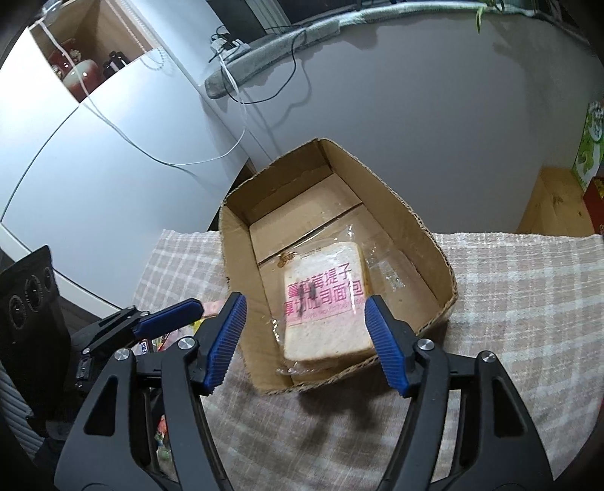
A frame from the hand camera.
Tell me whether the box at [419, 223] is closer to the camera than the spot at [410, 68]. yes
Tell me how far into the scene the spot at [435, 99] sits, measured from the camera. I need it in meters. I'd say 0.402m.
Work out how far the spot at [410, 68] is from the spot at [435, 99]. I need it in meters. Just about 0.095m.
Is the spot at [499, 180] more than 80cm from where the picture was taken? no
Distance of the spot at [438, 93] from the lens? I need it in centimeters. The camera is 38.4cm from the spot at [438, 93].
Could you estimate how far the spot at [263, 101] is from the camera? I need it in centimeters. Depth: 56.1cm.
